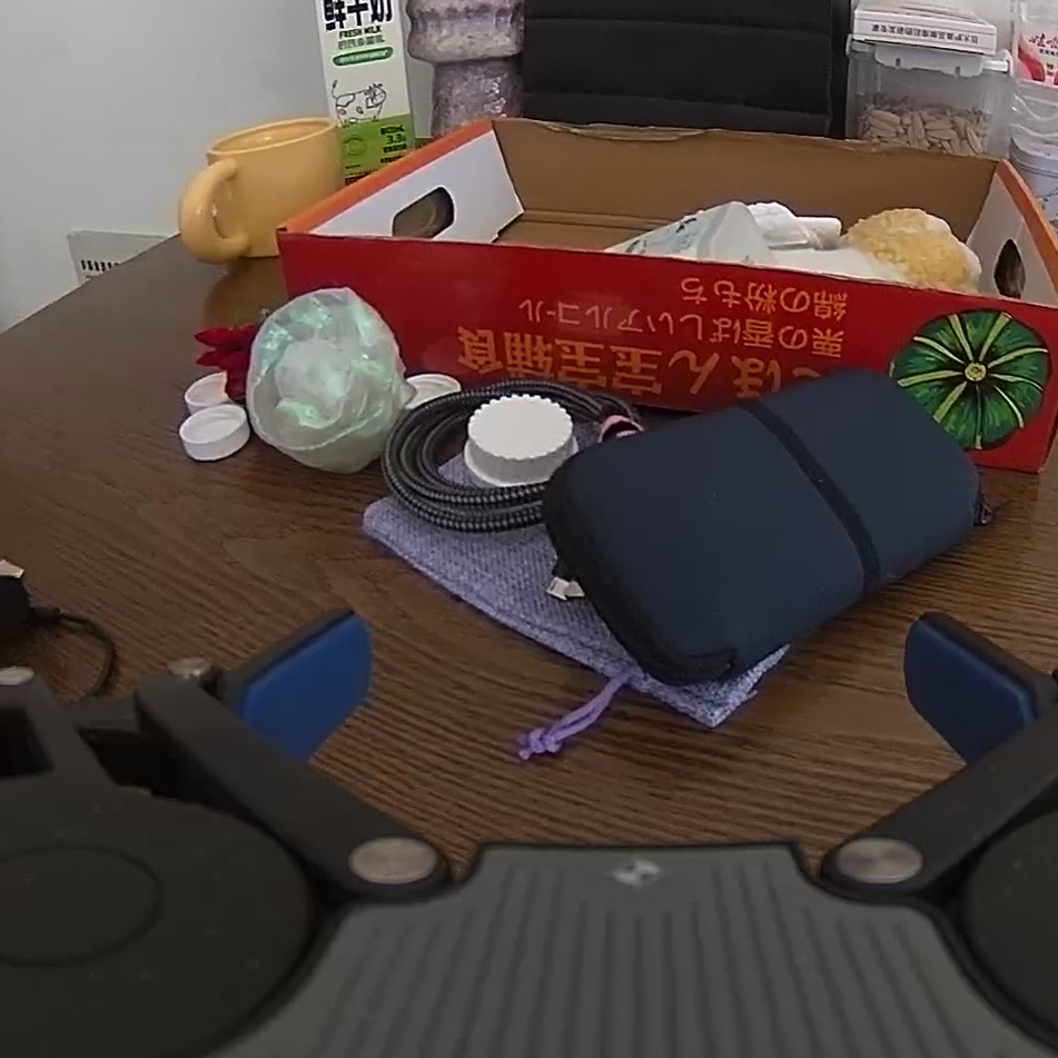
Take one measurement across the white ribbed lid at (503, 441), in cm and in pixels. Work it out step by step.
Physical size ≈ 3.8 cm
Endpoints: (465, 447), (573, 431)
Apparent size = √((573 - 465)² + (447 - 431)²) = 109 px
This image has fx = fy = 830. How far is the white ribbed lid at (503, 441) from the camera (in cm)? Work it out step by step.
Distance = focal length · physical size / apparent size = 830 · 3.8 / 109 = 28.9 cm
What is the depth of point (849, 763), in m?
0.192
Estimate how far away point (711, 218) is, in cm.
31.8
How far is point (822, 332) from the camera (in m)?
0.286
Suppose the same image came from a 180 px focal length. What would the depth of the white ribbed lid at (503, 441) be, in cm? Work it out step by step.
Distance = focal length · physical size / apparent size = 180 · 3.8 / 109 = 6.3 cm
